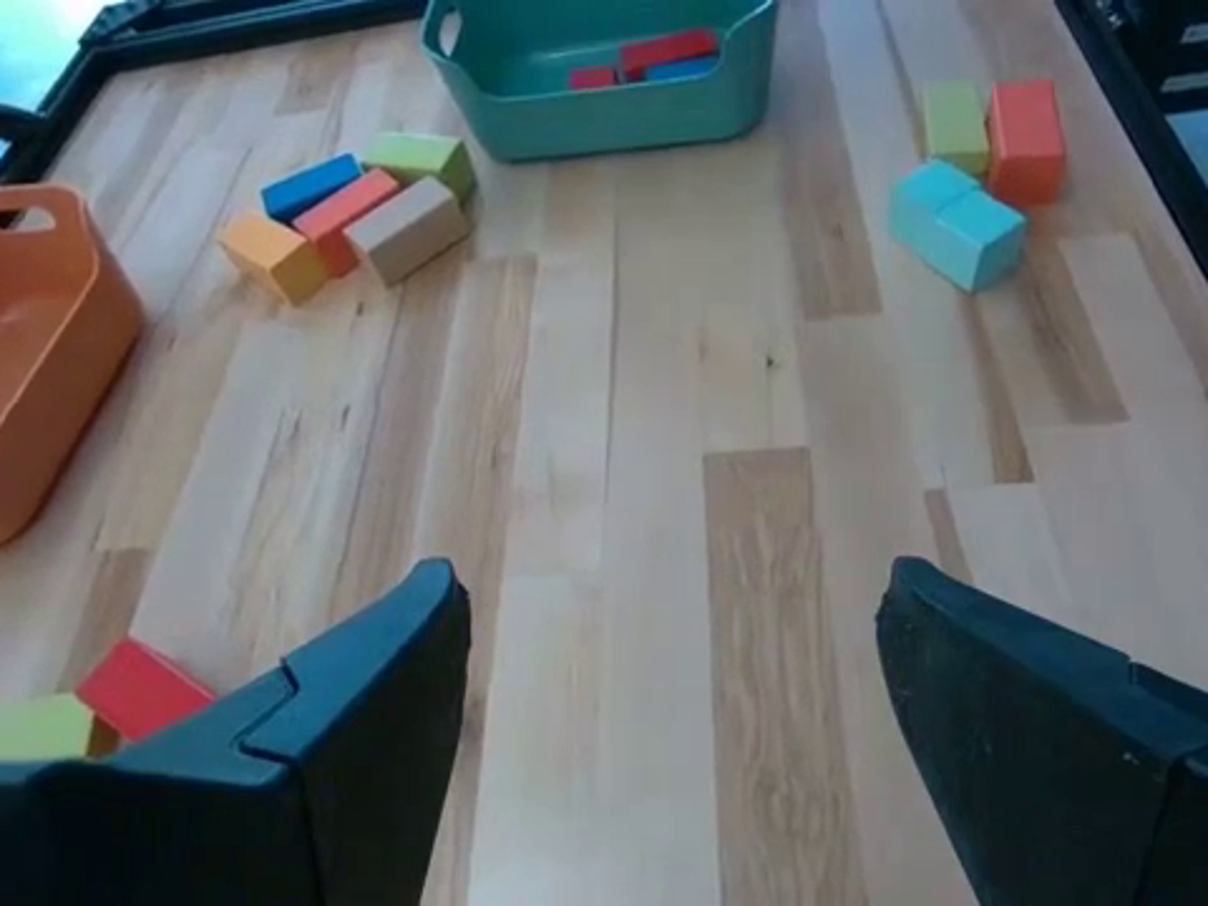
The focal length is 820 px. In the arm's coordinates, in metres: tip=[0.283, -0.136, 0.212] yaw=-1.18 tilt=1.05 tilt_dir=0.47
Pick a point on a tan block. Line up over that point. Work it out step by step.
Tan block: at (413, 227)
Spot straight below the gripper: below the image
Offset right in the image: about -0.137 m
Offset up in the image: about 0.340 m
Image right, in the arm's axes = (cos(yaw), sin(yaw)) = (cos(-1.18), sin(-1.18)) = (0.381, -0.925)
Image up, in the arm's axes = (-sin(yaw), cos(yaw)) = (0.925, 0.381)
Move = offset right * image right + offset up * image up = -0.137 * (0.381, -0.925) + 0.340 * (0.925, 0.381) = (0.262, 0.256) m
Goal = tip + move = (0.283, -0.136) + (0.262, 0.256) = (0.545, 0.120) m
Length of the move = sqrt(0.262^2 + 0.256^2) = 0.366 m
Already lined up (within 0.02 m)? 0.366 >= 0.02, so no
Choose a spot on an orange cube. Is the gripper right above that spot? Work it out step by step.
Orange cube: at (1023, 114)
Spot straight below the gripper: below the image
Offset right in the image: about 0.190 m
Offset up in the image: about 0.346 m
Image right, in the arm's axes = (cos(yaw), sin(yaw)) = (cos(-1.18), sin(-1.18)) = (0.381, -0.925)
Image up, in the arm's axes = (-sin(yaw), cos(yaw)) = (0.925, 0.381)
Move = offset right * image right + offset up * image up = 0.190 * (0.381, -0.925) + 0.346 * (0.925, 0.381) = (0.392, -0.044) m
Goal = tip + move = (0.283, -0.136) + (0.392, -0.044) = (0.675, -0.180) m
Length of the move = sqrt(0.392^2 + (-0.044)^2) = 0.394 m
Lined up (within 0.02 m)? 0.394 >= 0.02, so no
